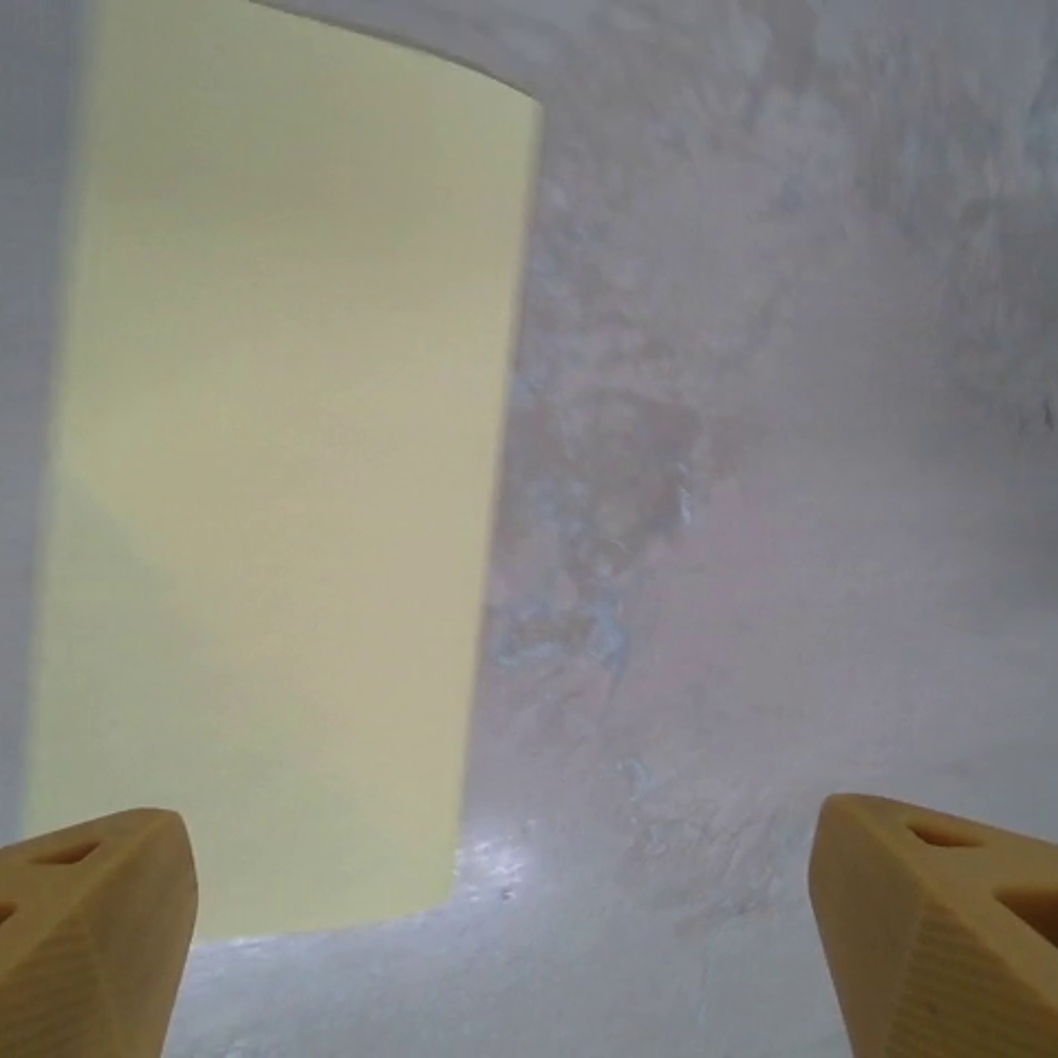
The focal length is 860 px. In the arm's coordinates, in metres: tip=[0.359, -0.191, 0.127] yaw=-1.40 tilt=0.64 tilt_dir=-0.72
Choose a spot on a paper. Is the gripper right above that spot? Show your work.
Paper: pixel (303, 199)
Where the gripper would land: (243, 647)
Gap right in the picture ≈ 0.014 m
Gap up in the picture ≈ 0.098 m
Picture right, in the arm's axes = (cos(yaw), sin(yaw)) = (cos(-1.40), sin(-1.40)) = (0.170, -0.985)
Picture up, in the arm's axes = (-sin(yaw), cos(yaw)) = (0.985, 0.170)
Move = gap right × picture right + gap up × picture up = 0.014 × (0.170, -0.985) + 0.098 × (0.985, 0.170) = (0.099, 0.003) m
Goal = tip + move = (0.359, -0.191) + (0.099, 0.003) = (0.458, -0.188) m
Distance to move = √(0.099² + 0.003²) = 0.099 m
Lined up (within 0.02 m)? 0.099 ≥ 0.02, so no
